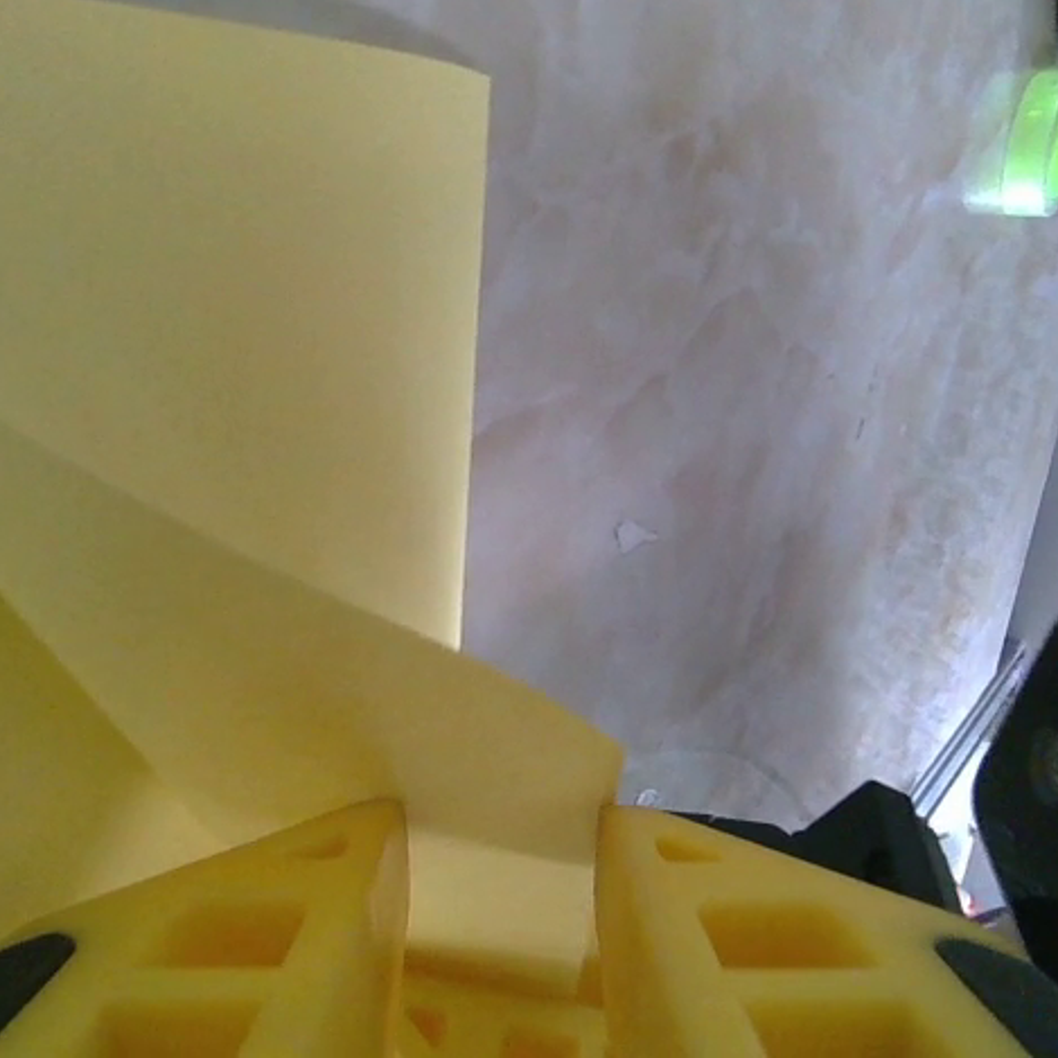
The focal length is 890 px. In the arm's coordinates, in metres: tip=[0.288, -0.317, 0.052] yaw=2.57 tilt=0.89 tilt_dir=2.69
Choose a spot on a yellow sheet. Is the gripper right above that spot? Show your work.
Yellow sheet: pixel (136, 269)
Where the gripper would land: (456, 821)
Gap right in the picture ≈ -0.013 m
Gap up in the picture ≈ 0.058 m
Picture right, in the arm's axes = (cos(yaw), sin(yaw)) = (cos(2.57), sin(2.57)) = (-0.841, 0.541)
Picture up, in the arm's axes = (-sin(yaw), cos(yaw)) = (-0.541, -0.841)
Move = gap right × picture right + gap up × picture up = -0.013 × (-0.841, 0.541) + 0.058 × (-0.541, -0.841) = (-0.020, -0.056) m
New position = tip + move = (0.288, -0.317) + (-0.020, -0.056) = (0.268, -0.373) m
Distance to move = √((-0.020)² + (-0.056)²) = 0.059 m
Lined up (within 0.02 m)? 0.059 ≥ 0.02, so no
